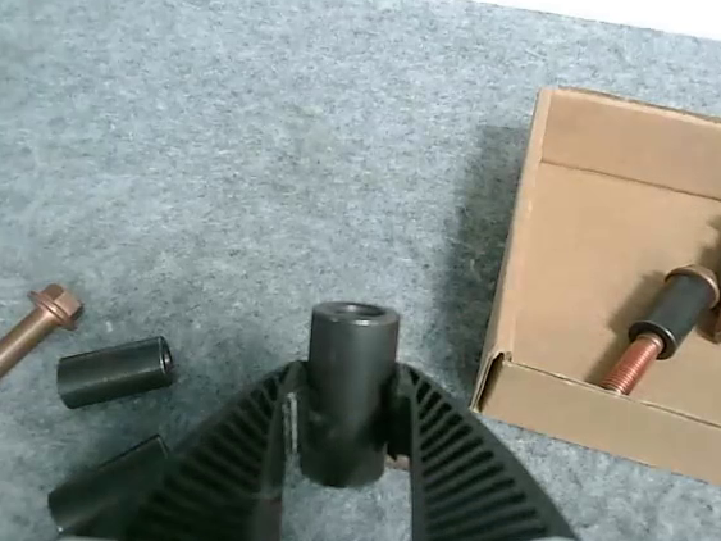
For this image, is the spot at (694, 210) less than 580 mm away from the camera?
Yes.
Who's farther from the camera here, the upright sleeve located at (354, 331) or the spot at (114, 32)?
The spot at (114, 32).
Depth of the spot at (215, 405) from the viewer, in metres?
0.199 m.
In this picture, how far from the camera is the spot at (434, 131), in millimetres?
301 mm.
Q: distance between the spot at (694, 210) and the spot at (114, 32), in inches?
13.2 in.
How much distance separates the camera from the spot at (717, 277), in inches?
9.5 in.
